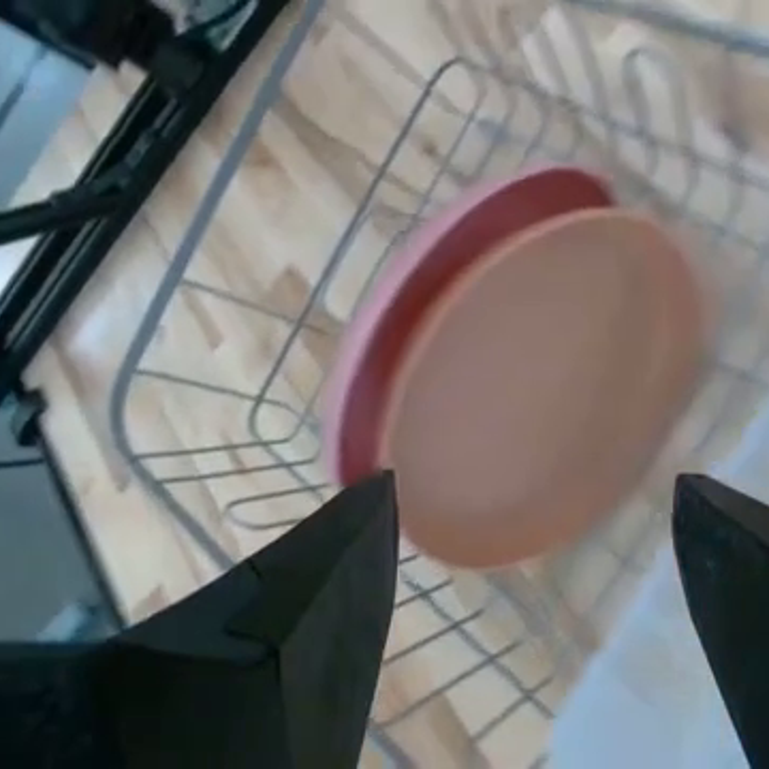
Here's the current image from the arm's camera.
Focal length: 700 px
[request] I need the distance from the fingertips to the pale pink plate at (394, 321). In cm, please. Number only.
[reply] 15.9
